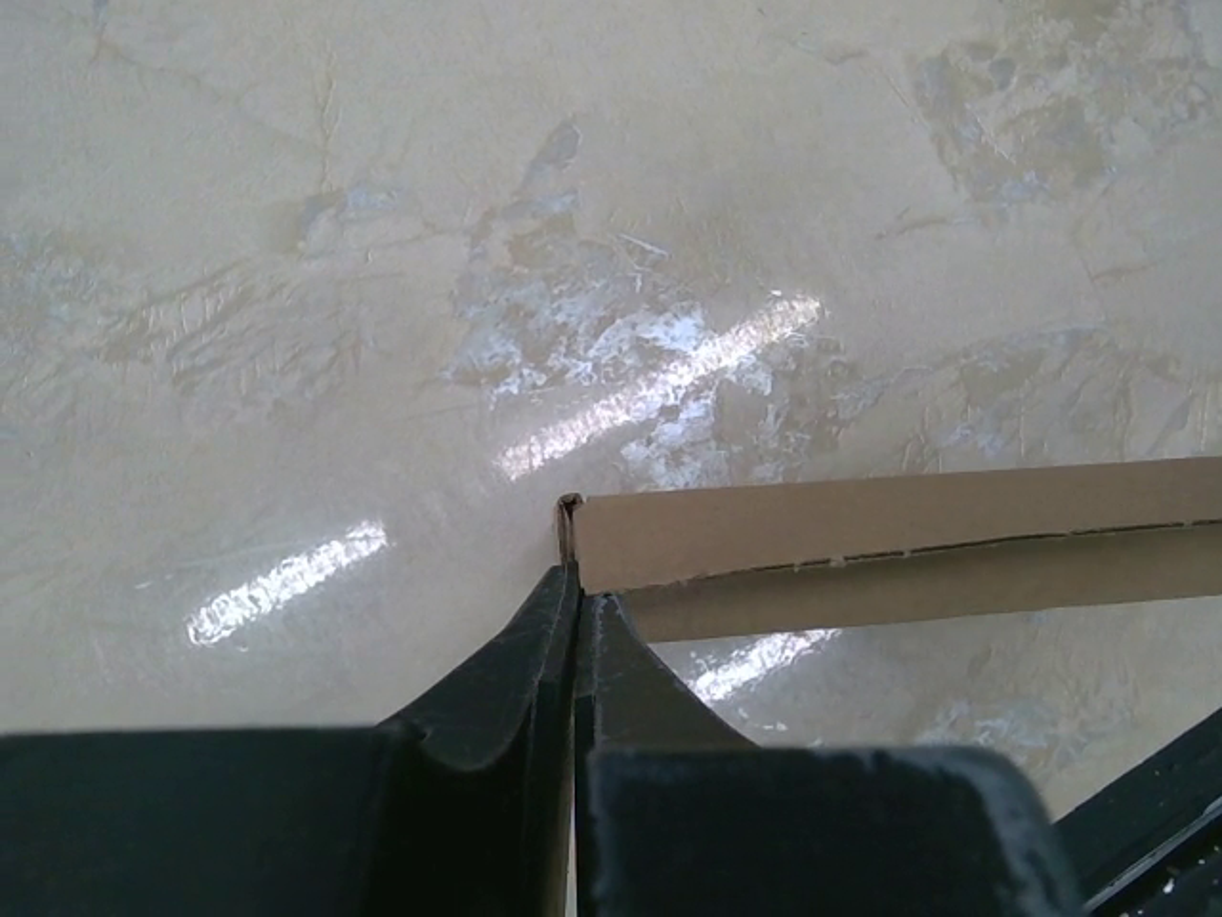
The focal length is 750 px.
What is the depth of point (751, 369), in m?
0.30
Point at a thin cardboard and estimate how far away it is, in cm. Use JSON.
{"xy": [722, 562], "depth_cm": 14.3}
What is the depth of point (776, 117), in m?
0.31
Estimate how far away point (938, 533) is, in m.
0.15
